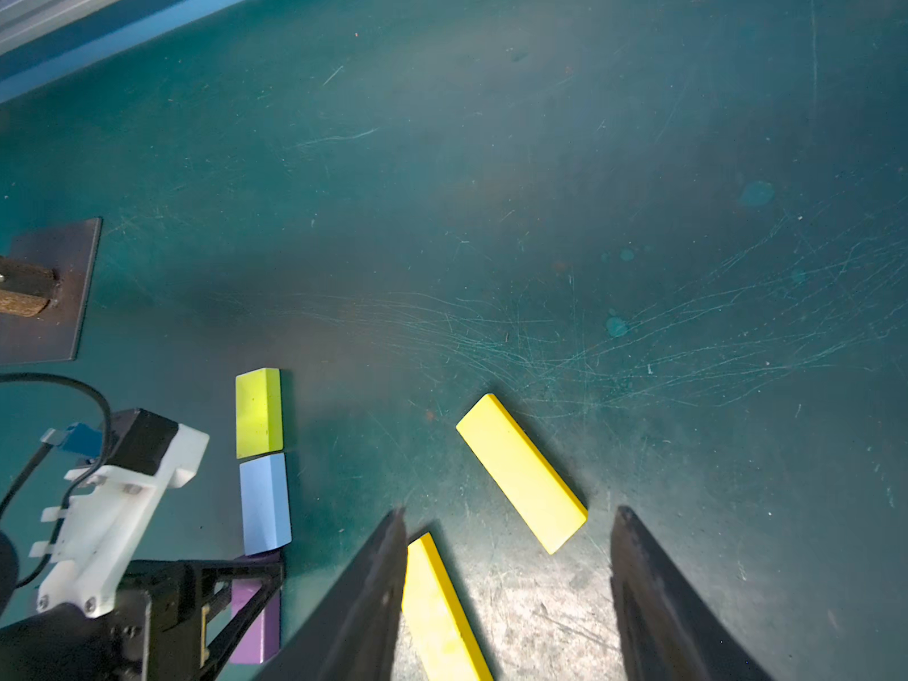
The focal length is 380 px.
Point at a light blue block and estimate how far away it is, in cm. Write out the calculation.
Position in the image: (264, 483)
Opposite edges: (241, 505), (287, 502)
Size in the image = sqrt((287 - 241)^2 + (505 - 502)^2) = 46 px
Physical size ≈ 3.3 cm
Depth = focal length * physical size / size in the image = 380 * 3.3 / 46 = 27.3 cm
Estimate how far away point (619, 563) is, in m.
0.093
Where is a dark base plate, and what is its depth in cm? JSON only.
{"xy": [55, 327], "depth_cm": 39.2}
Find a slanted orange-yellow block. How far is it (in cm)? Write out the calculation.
Position in the image: (536, 490)
Opposite edges: (501, 488), (542, 455)
Size in the image = sqrt((542 - 501)^2 + (488 - 455)^2) = 53 px
Physical size ≈ 3.2 cm
Depth = focal length * physical size / size in the image = 380 * 3.2 / 53 = 22.9 cm
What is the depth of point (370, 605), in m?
0.073
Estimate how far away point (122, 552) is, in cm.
18.8
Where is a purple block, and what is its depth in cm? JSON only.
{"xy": [260, 644], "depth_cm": 26.1}
